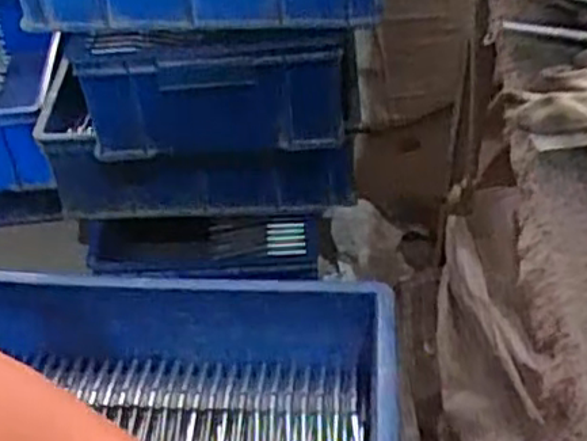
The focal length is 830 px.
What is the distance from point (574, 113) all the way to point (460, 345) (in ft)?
1.728

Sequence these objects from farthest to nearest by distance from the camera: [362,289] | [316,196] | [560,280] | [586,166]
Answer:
[316,196], [362,289], [586,166], [560,280]

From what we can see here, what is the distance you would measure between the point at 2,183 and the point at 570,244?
90.2 cm

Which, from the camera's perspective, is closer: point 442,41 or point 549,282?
point 549,282

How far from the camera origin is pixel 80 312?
0.698 metres

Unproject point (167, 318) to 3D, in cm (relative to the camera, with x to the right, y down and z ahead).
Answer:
(-10.7, 8.2, 69.5)

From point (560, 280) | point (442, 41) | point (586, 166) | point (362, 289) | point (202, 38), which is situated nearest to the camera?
point (560, 280)

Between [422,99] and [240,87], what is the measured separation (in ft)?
1.973

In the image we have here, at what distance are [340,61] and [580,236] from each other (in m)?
0.492

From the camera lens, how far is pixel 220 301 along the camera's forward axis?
0.683 meters

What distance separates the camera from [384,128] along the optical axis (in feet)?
4.750

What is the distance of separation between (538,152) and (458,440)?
1.695ft

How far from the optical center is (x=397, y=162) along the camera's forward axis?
1.481m

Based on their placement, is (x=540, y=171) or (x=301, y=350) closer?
(x=540, y=171)

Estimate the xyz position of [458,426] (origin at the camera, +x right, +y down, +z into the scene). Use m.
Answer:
(0.176, 0.221, 0.909)

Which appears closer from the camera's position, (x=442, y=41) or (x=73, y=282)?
(x=73, y=282)

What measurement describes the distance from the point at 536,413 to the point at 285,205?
0.442 m

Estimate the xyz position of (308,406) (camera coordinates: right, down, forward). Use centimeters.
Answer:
(1.1, 15.1, 67.9)

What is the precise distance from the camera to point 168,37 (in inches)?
33.97

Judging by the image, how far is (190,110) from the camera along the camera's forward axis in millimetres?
909

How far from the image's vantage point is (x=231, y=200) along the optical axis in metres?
1.086

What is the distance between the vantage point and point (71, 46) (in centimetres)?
88.5

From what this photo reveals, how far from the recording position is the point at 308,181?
3.423 ft
